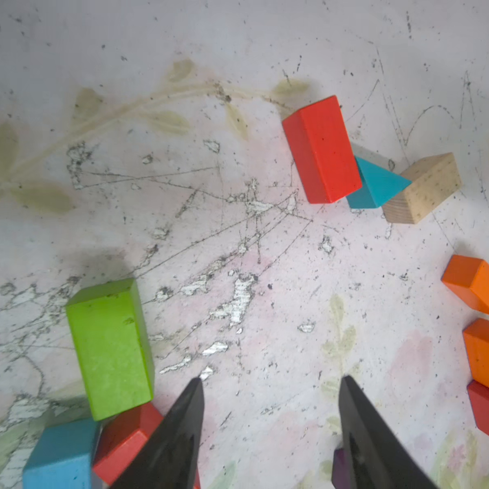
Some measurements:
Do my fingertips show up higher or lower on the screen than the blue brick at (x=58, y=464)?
higher
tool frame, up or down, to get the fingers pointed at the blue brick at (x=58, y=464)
down
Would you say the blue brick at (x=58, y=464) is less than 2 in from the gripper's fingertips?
no
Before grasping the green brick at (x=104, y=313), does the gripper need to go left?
yes
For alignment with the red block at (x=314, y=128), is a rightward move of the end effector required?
yes
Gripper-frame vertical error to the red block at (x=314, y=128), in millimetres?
up by 68 mm
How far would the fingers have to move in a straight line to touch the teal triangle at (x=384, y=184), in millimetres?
158 mm
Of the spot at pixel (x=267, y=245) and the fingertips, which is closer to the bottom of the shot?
the fingertips
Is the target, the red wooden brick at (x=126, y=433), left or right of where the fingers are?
left
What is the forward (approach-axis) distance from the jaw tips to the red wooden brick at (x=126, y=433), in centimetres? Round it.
3 cm
